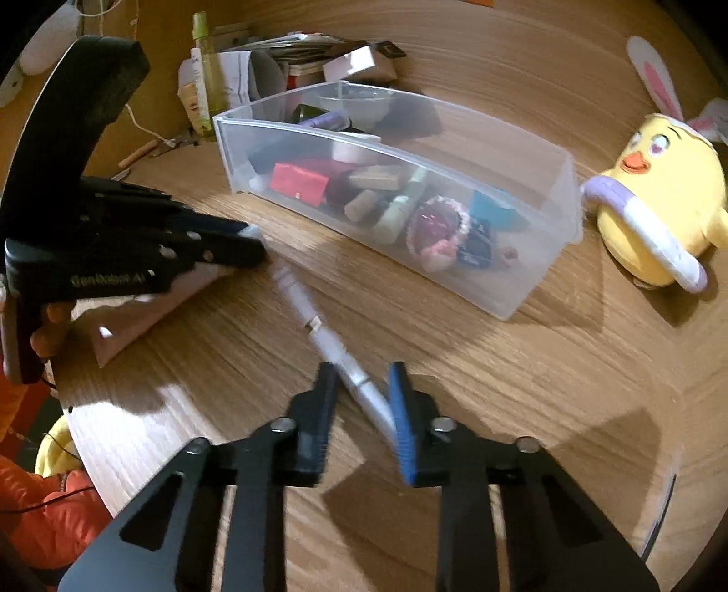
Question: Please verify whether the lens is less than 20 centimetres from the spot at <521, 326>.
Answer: Yes.

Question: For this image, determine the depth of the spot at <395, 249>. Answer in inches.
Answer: 6.7

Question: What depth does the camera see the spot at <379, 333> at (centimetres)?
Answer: 14.7

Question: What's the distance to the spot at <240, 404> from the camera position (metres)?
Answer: 0.121

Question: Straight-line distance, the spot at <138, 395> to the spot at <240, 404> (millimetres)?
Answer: 68

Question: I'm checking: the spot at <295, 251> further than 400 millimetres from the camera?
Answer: No.

